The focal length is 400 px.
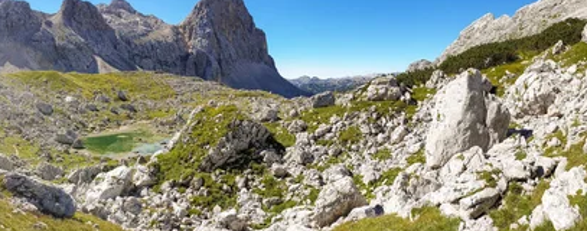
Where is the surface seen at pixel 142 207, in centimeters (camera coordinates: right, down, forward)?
(-1417, 872, 3989)

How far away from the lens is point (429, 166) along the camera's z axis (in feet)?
104

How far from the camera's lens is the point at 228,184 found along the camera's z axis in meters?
42.6

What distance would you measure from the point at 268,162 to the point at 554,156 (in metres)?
30.1

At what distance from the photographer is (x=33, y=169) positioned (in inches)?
2483

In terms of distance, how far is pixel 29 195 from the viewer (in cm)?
2938

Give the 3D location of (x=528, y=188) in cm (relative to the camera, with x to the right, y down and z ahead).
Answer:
(1275, 395, 2054)

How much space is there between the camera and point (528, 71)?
47.9 m

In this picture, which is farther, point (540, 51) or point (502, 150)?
point (540, 51)

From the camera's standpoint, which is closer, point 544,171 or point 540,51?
point 544,171

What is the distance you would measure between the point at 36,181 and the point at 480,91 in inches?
1361

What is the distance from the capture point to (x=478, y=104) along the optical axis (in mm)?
31855

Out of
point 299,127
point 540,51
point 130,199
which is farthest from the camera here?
point 540,51

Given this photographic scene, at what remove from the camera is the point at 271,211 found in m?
37.0

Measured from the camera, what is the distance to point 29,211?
27622 millimetres

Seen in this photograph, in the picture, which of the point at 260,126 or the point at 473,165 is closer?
the point at 473,165

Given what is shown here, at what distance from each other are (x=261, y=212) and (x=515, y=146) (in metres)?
21.9

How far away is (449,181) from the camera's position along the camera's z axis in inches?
1011

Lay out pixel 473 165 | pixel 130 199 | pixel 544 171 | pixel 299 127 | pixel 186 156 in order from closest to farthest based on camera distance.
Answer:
1. pixel 544 171
2. pixel 473 165
3. pixel 130 199
4. pixel 186 156
5. pixel 299 127

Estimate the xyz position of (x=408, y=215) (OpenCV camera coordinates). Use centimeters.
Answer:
(718, 622, 2423)

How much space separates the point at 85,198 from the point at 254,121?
19375 mm

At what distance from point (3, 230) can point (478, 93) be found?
3276cm

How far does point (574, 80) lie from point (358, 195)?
2587cm
